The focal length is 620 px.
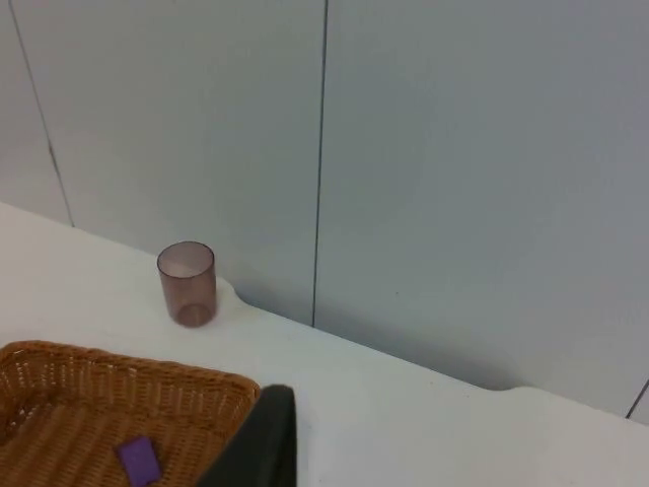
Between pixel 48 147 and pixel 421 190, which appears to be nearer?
pixel 421 190

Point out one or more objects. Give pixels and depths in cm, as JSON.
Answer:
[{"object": "basket", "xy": [102, 401], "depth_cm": 69.5}, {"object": "purple block", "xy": [137, 460], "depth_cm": 62.3}, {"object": "cup", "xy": [188, 283], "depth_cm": 75.3}]

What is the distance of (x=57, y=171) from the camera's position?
0.907 m

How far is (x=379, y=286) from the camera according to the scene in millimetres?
776

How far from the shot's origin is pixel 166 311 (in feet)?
2.753

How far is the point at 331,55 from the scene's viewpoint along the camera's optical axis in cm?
60.4

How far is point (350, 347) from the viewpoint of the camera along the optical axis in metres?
0.808

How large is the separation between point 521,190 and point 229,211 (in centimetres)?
37.3

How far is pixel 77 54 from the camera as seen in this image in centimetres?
74.6

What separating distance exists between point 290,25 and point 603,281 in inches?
15.94

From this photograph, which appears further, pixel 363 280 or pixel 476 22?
pixel 363 280

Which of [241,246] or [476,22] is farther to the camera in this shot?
[241,246]

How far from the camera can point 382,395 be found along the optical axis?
75.0 cm

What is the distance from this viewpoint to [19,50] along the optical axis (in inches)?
30.82

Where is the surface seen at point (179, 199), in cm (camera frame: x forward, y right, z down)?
(83.2, -19.3, -8.3)

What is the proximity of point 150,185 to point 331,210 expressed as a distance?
270 millimetres

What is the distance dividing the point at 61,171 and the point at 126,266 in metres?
0.164

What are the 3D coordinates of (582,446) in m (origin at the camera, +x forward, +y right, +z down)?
(0.709, 0.294, 0.211)
